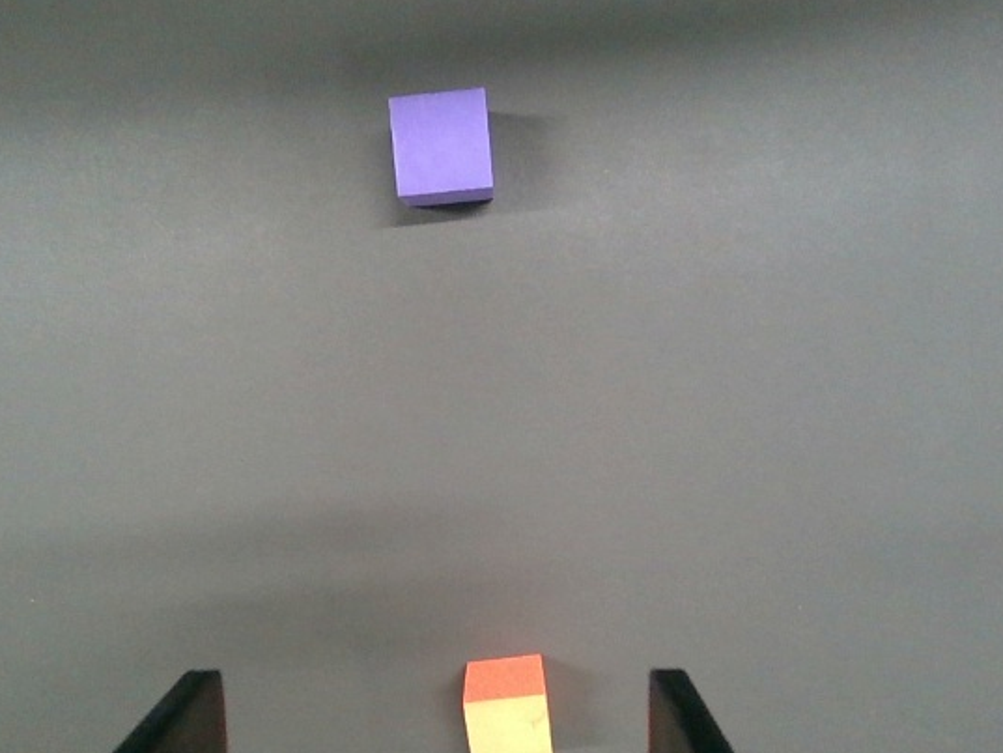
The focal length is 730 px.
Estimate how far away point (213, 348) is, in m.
0.537
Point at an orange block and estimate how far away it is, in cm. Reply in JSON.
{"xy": [508, 714], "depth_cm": 53.2}
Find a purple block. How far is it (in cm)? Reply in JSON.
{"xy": [441, 142], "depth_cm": 44.7}
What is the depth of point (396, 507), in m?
0.556
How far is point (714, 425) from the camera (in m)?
0.534
